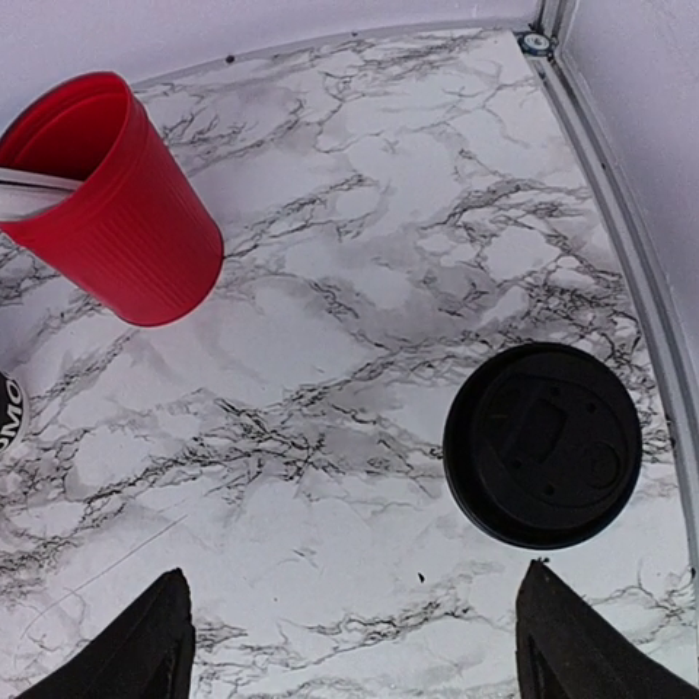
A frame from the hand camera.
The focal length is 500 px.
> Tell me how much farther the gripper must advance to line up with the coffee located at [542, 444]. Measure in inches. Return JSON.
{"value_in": 3.5}
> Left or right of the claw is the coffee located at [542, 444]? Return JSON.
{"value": "right"}
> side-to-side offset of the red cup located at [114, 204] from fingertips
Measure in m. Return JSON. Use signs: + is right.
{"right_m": -0.121}
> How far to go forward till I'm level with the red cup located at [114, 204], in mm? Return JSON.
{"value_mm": 181}
